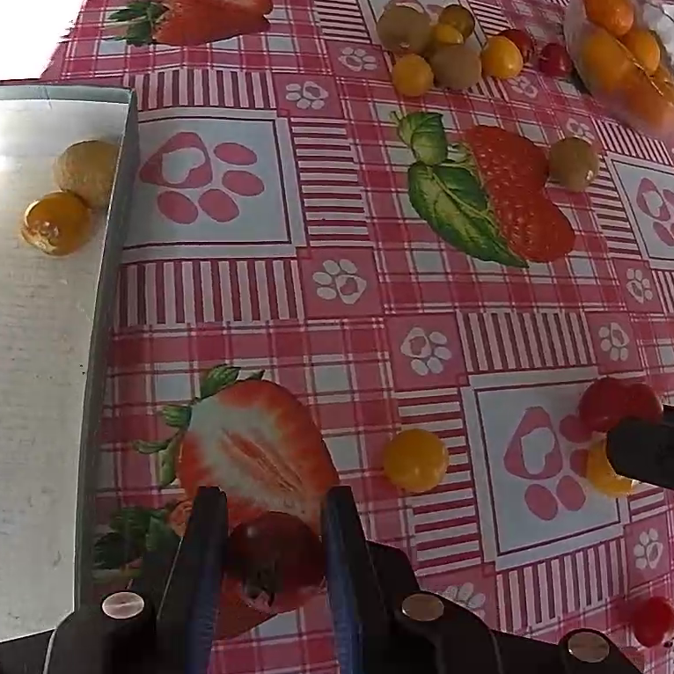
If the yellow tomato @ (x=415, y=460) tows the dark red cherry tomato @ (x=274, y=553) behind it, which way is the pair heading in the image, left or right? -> Right
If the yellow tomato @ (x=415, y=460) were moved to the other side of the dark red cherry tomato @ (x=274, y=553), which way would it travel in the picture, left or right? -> Left
